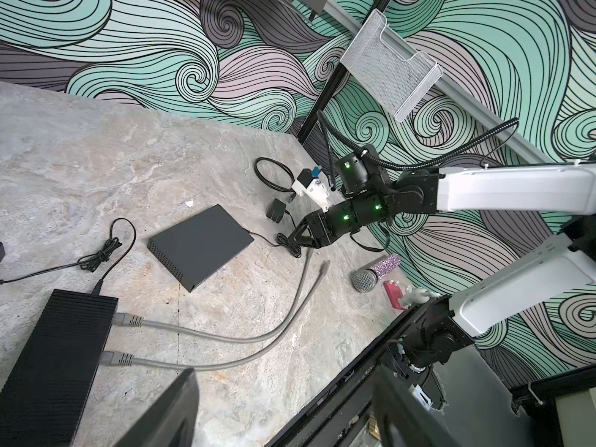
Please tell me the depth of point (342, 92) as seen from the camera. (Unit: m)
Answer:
about 0.963 meters
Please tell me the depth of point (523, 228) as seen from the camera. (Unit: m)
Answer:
about 0.674 meters
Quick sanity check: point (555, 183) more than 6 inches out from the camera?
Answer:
yes
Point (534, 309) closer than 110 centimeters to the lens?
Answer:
yes
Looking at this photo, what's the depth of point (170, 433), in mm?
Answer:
about 66 millimeters
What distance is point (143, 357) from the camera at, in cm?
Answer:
about 30.7 centimeters
